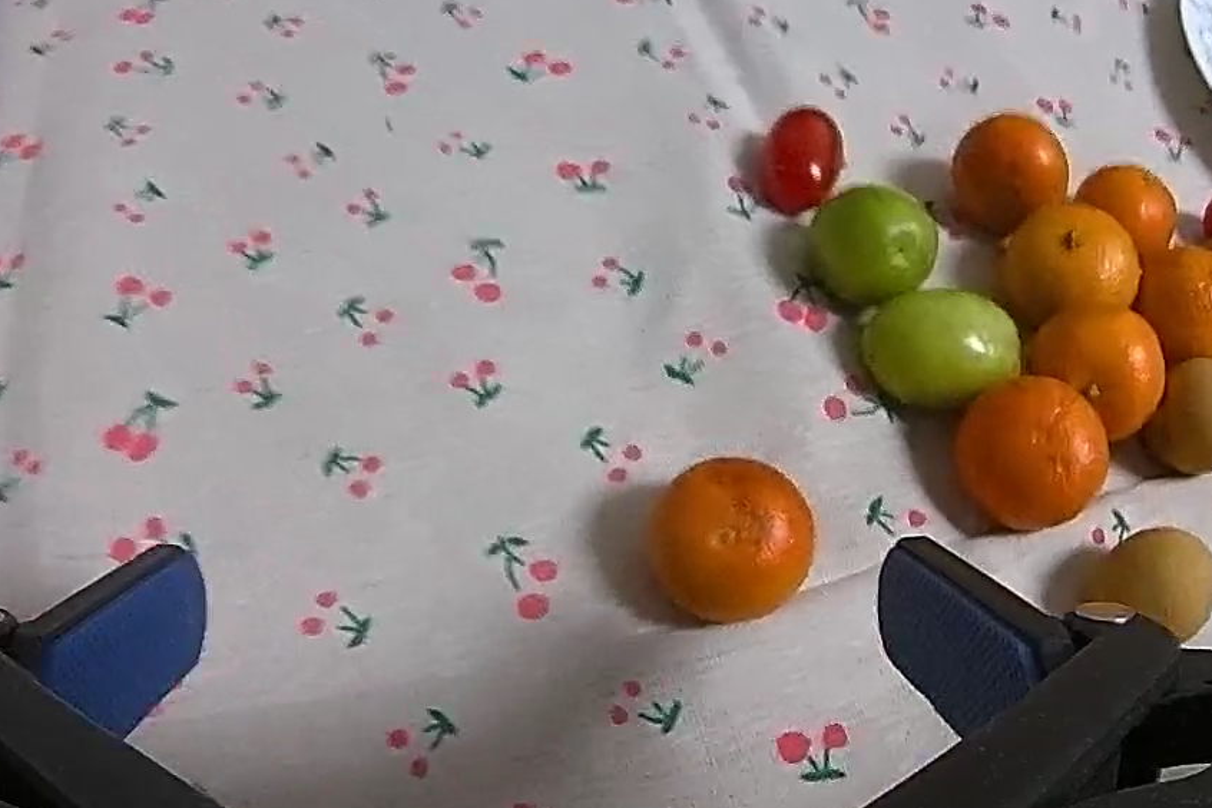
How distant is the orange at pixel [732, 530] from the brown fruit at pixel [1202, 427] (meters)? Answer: around 0.117 m
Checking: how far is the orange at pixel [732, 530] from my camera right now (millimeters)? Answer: around 187 mm
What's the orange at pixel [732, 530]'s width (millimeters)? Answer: around 31 mm
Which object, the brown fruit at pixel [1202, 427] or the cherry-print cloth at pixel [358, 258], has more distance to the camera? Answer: the cherry-print cloth
